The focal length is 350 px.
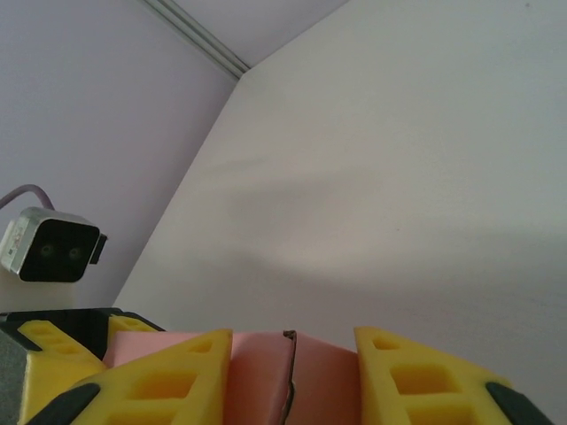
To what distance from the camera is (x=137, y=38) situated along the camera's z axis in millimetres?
694

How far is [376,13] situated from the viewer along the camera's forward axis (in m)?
0.380

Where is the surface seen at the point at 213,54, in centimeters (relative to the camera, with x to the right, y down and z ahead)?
(-15.9, -34.8, 76.1)

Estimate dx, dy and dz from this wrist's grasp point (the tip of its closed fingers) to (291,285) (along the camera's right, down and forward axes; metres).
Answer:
(0.003, 0.019, 0.166)

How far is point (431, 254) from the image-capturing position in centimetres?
18.0

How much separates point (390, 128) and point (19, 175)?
646 millimetres

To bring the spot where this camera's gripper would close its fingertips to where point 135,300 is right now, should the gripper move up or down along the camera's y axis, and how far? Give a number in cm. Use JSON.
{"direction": "down", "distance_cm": 10.5}

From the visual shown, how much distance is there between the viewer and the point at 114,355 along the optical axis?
0.160 metres

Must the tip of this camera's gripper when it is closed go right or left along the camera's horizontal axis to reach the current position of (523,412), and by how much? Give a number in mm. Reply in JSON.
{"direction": "right", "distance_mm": 37}

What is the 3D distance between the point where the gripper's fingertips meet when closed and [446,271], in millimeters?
109

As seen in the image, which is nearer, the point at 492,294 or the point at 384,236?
the point at 492,294

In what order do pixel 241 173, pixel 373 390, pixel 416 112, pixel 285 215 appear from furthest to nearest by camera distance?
pixel 241 173, pixel 285 215, pixel 416 112, pixel 373 390

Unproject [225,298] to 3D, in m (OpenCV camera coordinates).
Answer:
(-0.056, 0.082, 0.325)

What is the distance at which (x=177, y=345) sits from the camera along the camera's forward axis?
7.6 centimetres

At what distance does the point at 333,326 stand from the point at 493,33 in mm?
216

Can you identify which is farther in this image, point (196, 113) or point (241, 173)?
point (196, 113)

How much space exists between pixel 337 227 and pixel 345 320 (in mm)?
71

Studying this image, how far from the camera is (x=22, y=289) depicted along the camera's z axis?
0.708ft

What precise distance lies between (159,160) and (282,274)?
545 millimetres

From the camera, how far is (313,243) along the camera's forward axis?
0.263 m

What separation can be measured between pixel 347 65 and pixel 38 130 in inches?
22.26

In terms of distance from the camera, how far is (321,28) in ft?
1.643

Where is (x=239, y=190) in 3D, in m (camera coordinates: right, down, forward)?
(-0.057, -0.026, 0.434)

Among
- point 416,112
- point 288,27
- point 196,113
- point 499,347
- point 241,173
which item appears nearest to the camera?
point 499,347

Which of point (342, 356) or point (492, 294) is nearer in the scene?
point (342, 356)

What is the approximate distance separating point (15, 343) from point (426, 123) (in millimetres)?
268

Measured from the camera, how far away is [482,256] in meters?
0.159
